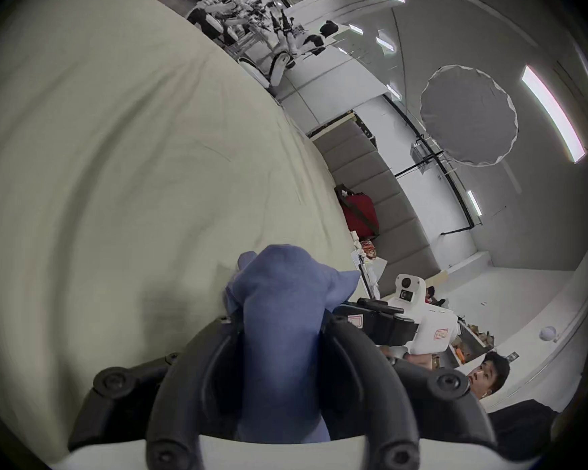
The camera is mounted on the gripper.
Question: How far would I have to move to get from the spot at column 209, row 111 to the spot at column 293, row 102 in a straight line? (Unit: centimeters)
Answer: They're about 326.0 cm apart.

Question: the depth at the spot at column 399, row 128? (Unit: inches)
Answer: It's about 229.0 in away.

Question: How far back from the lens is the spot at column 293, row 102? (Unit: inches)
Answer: Looks like 107.9 in.

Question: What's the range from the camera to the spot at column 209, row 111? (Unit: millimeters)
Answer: The depth is 221 mm.

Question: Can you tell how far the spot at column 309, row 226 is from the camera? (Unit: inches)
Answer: The camera is 15.1 in from the spot at column 309, row 226.

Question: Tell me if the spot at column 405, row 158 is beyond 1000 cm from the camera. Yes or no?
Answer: no

